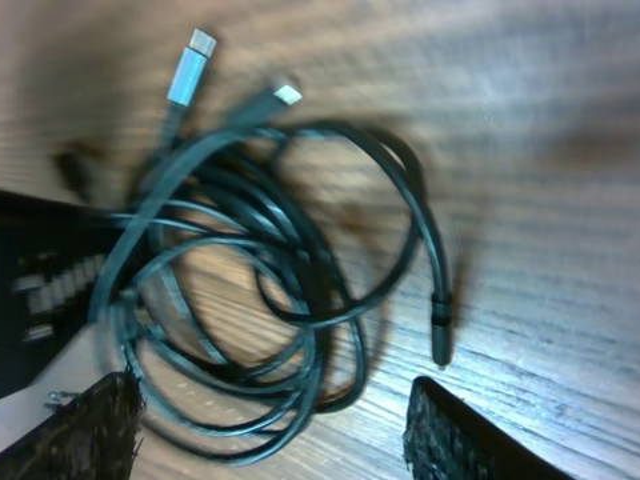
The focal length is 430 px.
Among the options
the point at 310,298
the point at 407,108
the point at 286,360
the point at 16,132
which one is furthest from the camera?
the point at 16,132

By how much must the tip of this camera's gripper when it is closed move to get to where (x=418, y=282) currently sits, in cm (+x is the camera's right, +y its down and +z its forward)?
(4.5, -1.9, 6.7)

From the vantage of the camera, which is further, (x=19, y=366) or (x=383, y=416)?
(x=383, y=416)

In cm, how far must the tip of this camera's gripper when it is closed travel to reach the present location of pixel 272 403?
12.8

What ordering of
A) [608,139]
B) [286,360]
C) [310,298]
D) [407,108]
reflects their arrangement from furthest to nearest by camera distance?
[286,360] → [310,298] → [407,108] → [608,139]

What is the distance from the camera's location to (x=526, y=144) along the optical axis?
13.2cm

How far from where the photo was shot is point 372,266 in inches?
6.60

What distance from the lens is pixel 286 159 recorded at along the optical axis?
17.1 cm

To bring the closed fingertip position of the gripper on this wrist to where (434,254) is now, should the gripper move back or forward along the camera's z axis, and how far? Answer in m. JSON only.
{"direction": "forward", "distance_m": 0.054}

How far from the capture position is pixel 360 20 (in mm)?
142

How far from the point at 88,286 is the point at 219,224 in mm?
62

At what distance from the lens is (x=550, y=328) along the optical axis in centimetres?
14.5

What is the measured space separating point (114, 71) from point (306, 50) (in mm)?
107

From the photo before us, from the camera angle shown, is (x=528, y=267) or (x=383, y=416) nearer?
(x=528, y=267)

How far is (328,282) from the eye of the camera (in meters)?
0.176

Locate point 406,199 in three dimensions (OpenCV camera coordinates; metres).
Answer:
(0.028, -0.013, 0.146)

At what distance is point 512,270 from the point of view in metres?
0.145

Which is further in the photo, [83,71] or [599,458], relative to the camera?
[83,71]

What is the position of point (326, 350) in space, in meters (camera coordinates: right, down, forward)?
(0.002, 0.047, 0.187)

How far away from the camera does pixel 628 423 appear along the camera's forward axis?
0.471ft

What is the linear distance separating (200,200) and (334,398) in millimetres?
107

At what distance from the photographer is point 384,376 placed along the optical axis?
0.181 meters

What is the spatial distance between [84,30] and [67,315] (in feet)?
0.458

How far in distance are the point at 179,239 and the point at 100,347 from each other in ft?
0.457

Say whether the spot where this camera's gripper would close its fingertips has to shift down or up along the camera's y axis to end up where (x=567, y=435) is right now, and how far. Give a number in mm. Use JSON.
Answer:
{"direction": "down", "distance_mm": 31}

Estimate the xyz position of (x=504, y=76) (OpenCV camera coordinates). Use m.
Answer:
(0.053, -0.047, 0.129)

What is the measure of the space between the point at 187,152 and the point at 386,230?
0.085 meters
